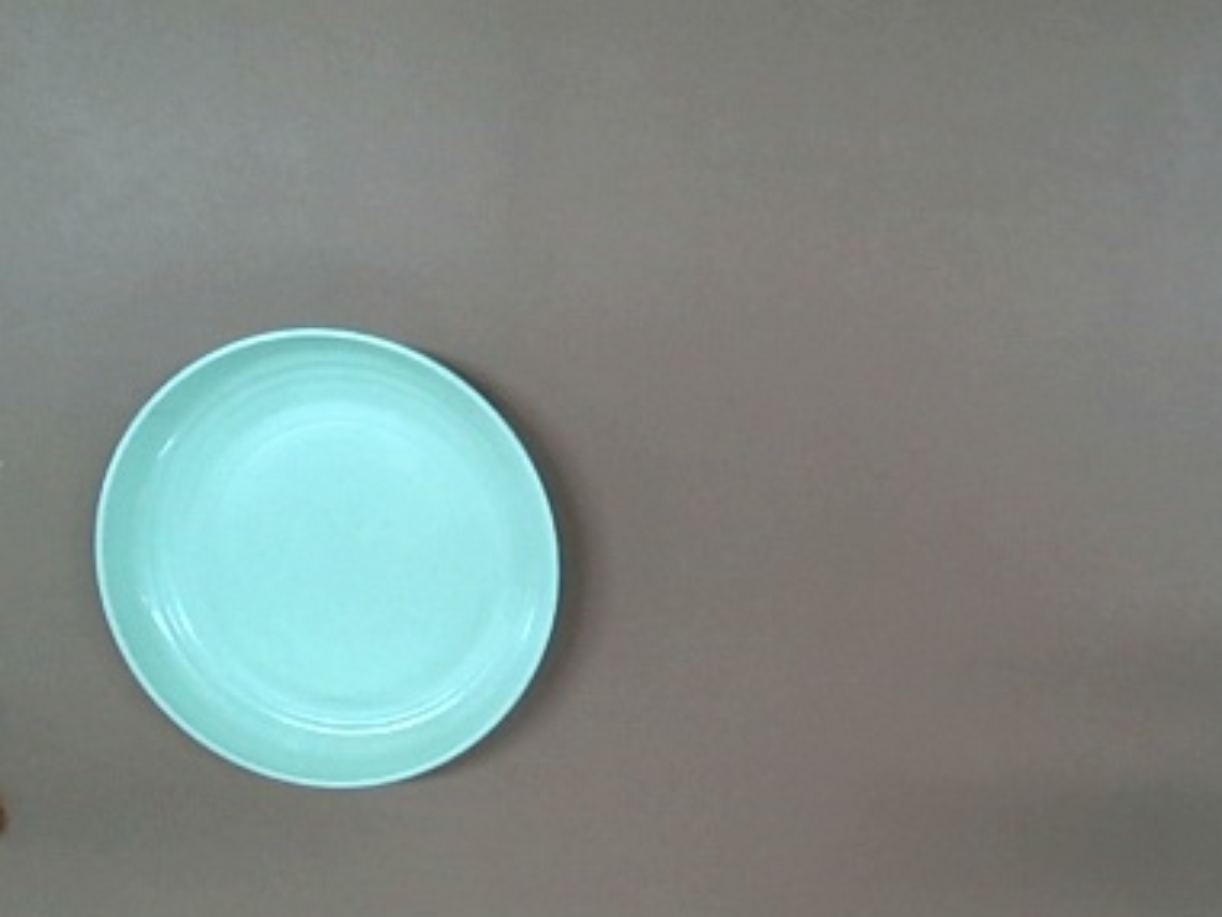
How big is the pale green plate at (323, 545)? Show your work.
Actual size ≈ 19.9 cm
Opposite edges: (159, 390), (494, 724)
Size in the image = √((494 − 159)² + (724 − 390)²) = 473 px
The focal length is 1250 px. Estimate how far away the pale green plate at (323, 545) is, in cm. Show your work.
Depth = focal length × actual size ÷ size in the image = 1250 × 19.9 ÷ 473 = 52.6 cm
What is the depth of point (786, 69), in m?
0.517
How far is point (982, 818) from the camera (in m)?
0.571
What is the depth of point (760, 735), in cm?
56.6
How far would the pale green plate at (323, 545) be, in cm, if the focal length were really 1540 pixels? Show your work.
Depth = focal length × actual size ÷ size in the image = 1540 × 19.9 ÷ 473 = 64.8 cm
